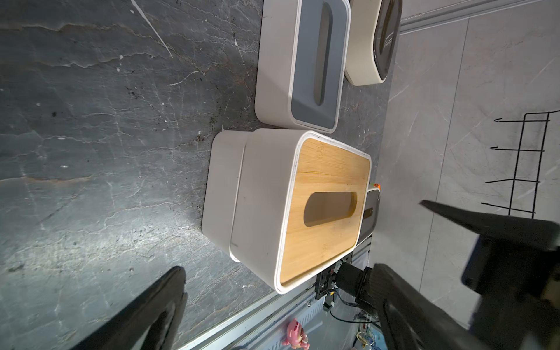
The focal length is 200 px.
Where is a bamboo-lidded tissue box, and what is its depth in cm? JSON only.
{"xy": [286, 187], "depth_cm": 14.2}
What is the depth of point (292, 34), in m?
0.21
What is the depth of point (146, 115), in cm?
17.0
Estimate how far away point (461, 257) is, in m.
0.59
